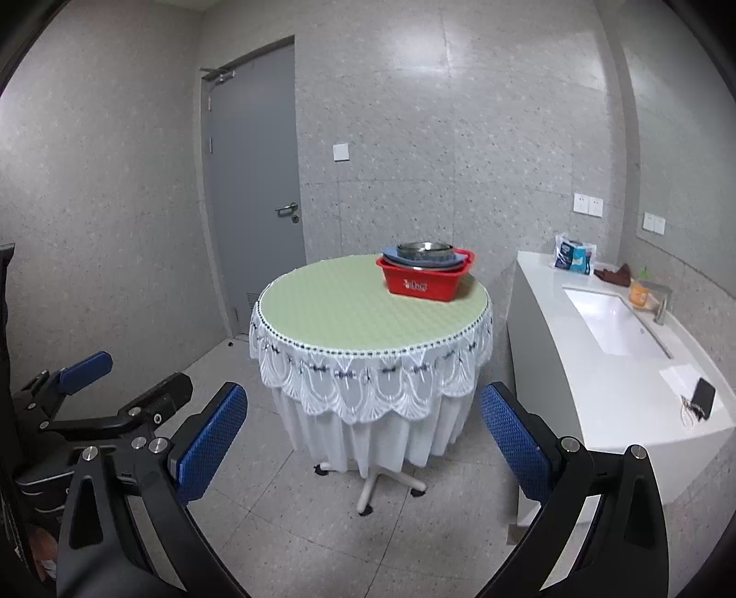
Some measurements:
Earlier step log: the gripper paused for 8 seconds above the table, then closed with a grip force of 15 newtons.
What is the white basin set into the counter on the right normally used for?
Washing hands or other items
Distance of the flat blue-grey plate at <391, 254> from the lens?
about 24.7 inches
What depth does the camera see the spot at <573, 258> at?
about 37.2 inches
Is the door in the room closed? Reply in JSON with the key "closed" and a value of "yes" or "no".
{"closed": "yes"}
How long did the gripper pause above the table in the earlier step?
The gripper paused for 8 seconds above the table.
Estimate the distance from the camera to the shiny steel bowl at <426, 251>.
about 23.8 inches
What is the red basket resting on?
A round, cloth-covered table
